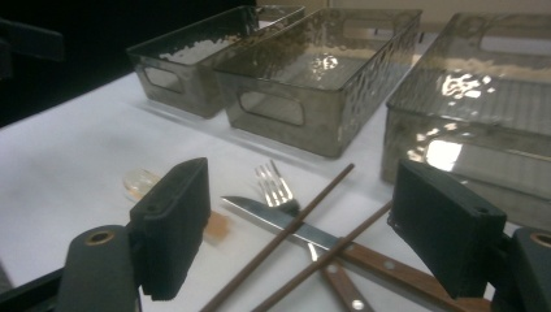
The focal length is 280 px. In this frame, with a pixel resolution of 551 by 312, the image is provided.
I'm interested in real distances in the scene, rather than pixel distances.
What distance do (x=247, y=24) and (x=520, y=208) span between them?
54.4 cm

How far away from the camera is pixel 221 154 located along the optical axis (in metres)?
0.317

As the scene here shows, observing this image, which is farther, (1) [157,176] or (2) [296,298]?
(1) [157,176]

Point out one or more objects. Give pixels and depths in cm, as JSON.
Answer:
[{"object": "chopsticks", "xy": [286, 234], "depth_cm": 21.7}]

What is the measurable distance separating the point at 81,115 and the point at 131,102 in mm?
77

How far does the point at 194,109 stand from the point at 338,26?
0.901 feet

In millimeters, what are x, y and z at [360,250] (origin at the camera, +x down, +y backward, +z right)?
(65, -195, 59)

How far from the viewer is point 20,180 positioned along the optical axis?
325mm

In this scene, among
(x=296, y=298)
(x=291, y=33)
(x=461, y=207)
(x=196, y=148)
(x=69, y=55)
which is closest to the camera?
(x=461, y=207)

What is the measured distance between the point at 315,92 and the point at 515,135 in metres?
0.140

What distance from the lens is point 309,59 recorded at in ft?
1.536

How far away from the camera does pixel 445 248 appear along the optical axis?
67mm

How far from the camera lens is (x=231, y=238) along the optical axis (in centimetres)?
22.7

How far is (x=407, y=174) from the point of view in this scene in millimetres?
81

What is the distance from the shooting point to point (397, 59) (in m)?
0.348

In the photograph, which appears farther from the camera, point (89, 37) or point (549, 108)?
point (89, 37)

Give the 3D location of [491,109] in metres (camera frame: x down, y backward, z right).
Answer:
(-0.052, -0.316, 0.244)

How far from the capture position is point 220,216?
0.748ft
